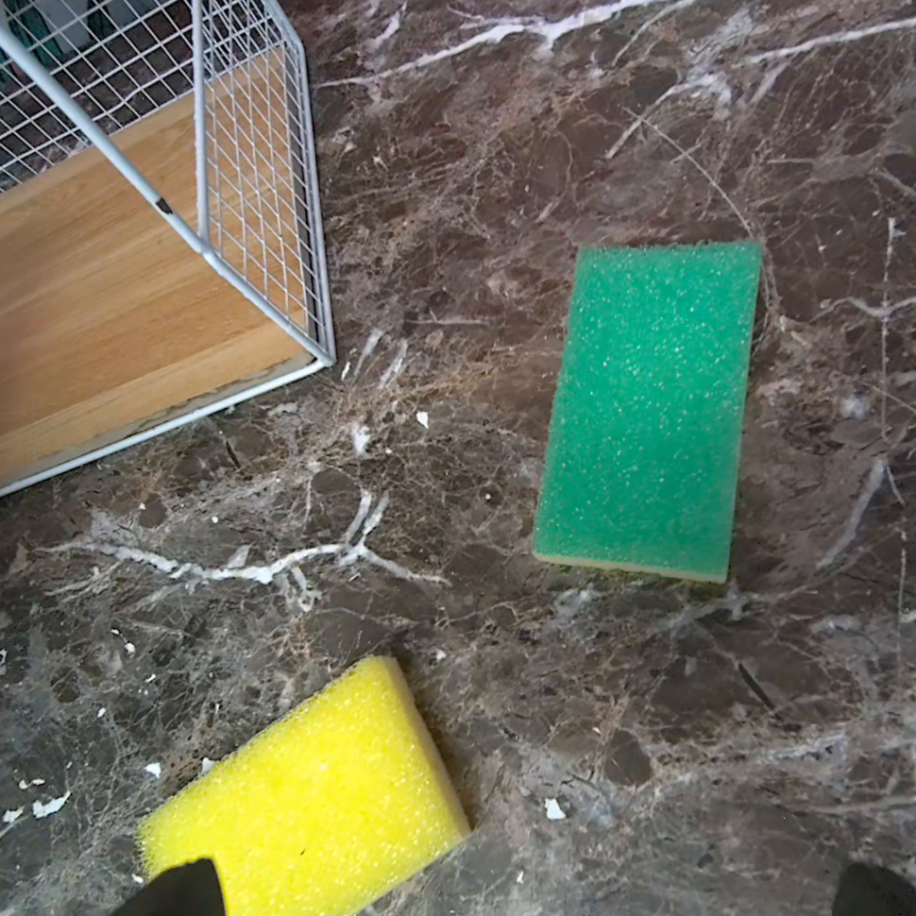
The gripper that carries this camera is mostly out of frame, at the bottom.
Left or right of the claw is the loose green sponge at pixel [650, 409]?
right

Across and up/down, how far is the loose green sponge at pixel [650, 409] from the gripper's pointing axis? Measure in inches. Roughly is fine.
2 in to the right; 1 in up

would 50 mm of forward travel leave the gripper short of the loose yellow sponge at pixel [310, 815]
yep

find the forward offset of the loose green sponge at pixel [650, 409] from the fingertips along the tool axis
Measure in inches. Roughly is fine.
6 in

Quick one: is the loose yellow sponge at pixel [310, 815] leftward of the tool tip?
yep

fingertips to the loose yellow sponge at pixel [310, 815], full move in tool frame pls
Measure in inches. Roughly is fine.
3 in to the left; 4 in down; 4 in forward

